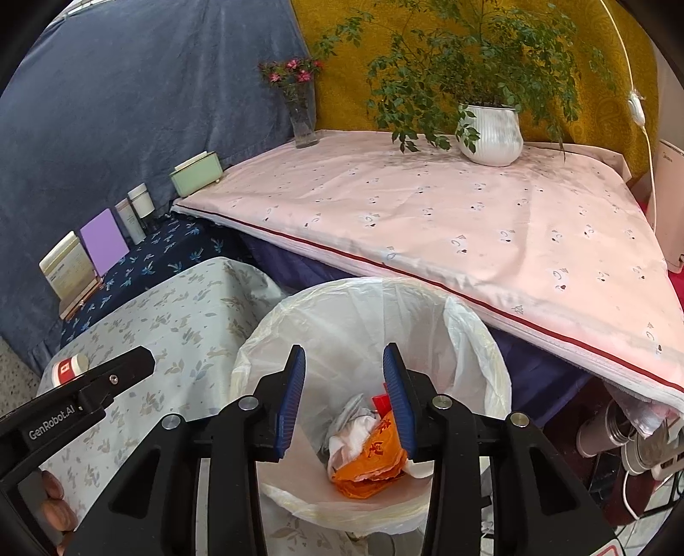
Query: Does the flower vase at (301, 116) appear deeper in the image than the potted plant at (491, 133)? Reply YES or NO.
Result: YES
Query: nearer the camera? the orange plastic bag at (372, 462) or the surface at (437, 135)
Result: the orange plastic bag at (372, 462)
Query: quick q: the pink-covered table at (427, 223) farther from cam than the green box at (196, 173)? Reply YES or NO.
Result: NO
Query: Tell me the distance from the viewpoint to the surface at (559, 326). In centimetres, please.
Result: 17.5 centimetres
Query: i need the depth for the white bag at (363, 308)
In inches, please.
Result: 12.5 inches
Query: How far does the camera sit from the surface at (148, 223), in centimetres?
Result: 83.5 centimetres
